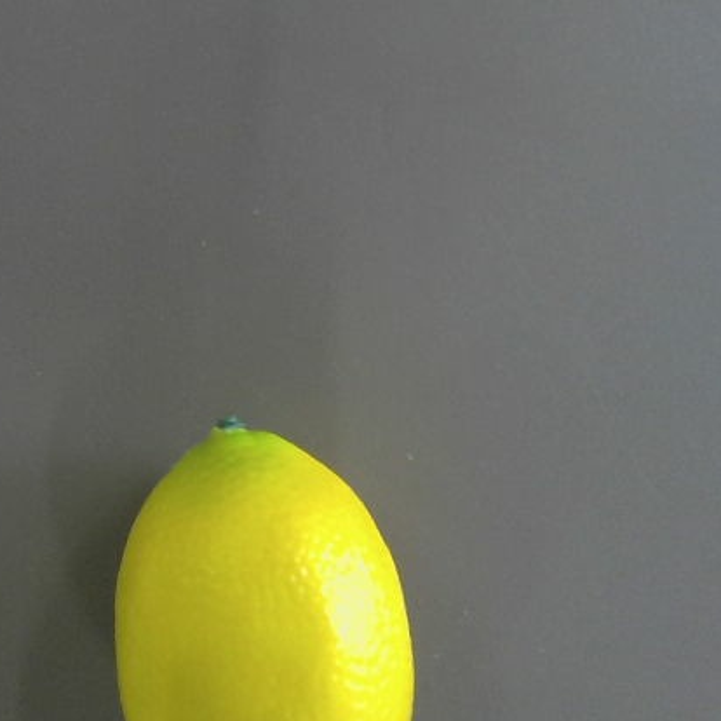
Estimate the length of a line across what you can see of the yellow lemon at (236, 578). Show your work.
Physical size: about 6.2 cm
Edge pixels: (119, 578), (397, 578)
Size in pixels = 397 - 119 = 278 px
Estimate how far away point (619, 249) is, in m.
0.22
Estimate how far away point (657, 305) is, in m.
0.22
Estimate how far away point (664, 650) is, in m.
0.22
